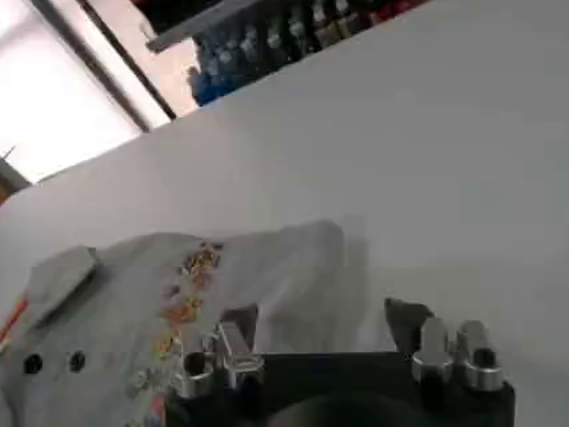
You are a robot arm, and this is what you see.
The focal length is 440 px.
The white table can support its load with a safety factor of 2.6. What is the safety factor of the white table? The white table's safety factor is 2.6.
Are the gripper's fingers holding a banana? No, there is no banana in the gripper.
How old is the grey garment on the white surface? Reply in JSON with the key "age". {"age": "cannot tell from the photo"}
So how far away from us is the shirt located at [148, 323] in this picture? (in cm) About 30.5 cm from the camera.
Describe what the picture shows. A gripper is held over a white table where a grey garment with colourful decoration lies, with a row of bottles in the background.
